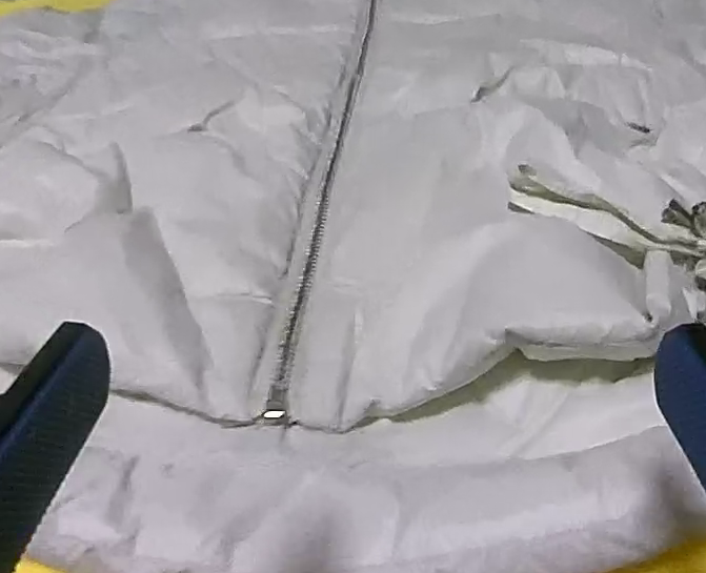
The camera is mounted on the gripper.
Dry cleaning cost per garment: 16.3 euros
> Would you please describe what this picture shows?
A white jacket with a front zip lies spread out over a yellow surface, with two dark blue gripper fingers at the sides of the view.
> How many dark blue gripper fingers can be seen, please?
Two gripper fingers.
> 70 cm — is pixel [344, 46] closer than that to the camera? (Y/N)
Y
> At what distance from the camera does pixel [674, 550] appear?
19.6 cm
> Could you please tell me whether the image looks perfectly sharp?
No, the image looks somewhat soft and grainy, with limited fine detail.
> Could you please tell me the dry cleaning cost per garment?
The dry cleaning cost is 16.3 euros per garment.
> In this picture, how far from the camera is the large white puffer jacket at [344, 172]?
34.7 cm
